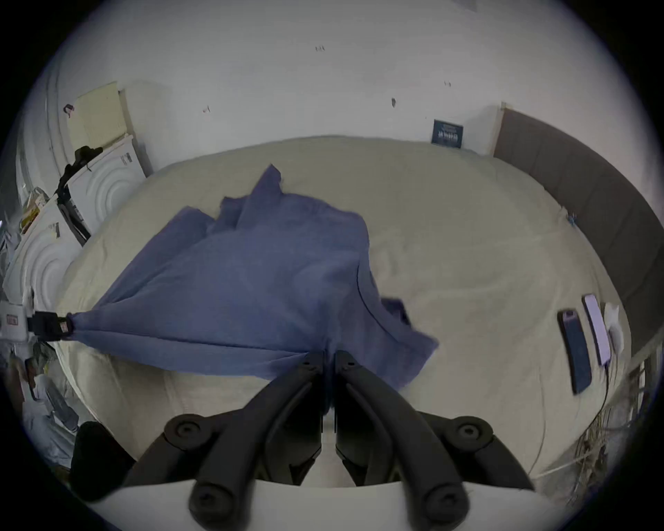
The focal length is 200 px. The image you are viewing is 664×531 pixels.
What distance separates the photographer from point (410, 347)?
17.6cm

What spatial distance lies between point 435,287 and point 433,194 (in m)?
0.249

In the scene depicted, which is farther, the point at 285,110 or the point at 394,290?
the point at 285,110

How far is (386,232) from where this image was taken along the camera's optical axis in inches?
11.55

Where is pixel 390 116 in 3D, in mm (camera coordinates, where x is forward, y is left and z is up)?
(755, -288, 732)

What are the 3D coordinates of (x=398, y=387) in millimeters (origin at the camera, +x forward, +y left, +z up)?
(153, -61, -112)

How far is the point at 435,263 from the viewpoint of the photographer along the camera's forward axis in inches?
9.79

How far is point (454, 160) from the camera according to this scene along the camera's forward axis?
1.831 feet

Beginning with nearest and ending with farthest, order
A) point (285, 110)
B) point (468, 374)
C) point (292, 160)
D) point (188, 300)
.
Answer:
point (468, 374) < point (188, 300) < point (292, 160) < point (285, 110)

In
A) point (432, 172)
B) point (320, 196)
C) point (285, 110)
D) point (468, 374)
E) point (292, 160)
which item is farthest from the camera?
point (285, 110)

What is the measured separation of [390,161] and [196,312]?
0.596 meters

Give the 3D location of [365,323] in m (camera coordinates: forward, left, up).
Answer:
(0.194, -0.034, -0.059)

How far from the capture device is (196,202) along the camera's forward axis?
16.24 inches

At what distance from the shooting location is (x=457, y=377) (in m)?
0.154

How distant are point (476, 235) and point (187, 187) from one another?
793mm

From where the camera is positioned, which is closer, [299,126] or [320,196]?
[320,196]

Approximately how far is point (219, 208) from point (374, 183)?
34.1cm

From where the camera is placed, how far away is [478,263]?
0.803ft

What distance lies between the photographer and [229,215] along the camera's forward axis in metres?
0.314

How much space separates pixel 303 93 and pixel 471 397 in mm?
1140

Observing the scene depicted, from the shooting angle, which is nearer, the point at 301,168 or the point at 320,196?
the point at 320,196

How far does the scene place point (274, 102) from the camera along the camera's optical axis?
28.52 inches

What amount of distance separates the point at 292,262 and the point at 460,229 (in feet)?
0.936
